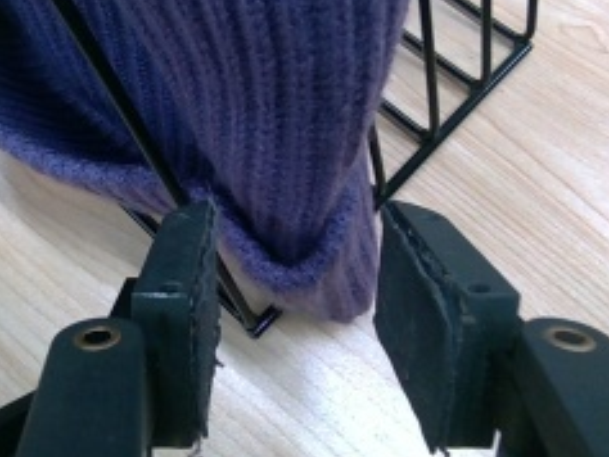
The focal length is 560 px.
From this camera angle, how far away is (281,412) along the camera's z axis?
0.17 meters

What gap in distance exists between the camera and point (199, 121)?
0.11 m

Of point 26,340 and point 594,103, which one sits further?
point 594,103

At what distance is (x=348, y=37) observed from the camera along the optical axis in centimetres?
8.3

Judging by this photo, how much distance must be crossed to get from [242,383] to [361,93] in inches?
4.28

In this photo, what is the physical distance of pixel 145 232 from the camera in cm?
18.3

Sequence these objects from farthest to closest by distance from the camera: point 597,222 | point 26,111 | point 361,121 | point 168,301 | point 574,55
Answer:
point 574,55 → point 597,222 → point 26,111 → point 361,121 → point 168,301

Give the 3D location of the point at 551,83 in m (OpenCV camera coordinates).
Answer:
(0.095, -0.057, 0.225)

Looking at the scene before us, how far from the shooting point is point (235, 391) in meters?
0.17

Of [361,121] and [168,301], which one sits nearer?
[168,301]

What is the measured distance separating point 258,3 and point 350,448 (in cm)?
13.3

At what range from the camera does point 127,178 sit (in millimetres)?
132

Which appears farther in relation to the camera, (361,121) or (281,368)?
(281,368)

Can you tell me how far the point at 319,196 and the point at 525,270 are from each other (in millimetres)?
113

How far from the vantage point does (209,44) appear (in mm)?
87

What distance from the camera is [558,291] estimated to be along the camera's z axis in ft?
0.64

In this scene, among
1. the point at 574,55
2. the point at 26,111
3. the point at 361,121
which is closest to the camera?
the point at 361,121

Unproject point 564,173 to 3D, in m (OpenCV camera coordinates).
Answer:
(0.093, -0.020, 0.210)

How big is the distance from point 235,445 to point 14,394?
0.07m

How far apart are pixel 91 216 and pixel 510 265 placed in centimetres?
14.2

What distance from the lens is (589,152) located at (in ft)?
0.70

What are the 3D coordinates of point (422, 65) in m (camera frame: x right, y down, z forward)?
(0.046, -0.064, 0.221)

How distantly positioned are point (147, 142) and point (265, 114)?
0.03m
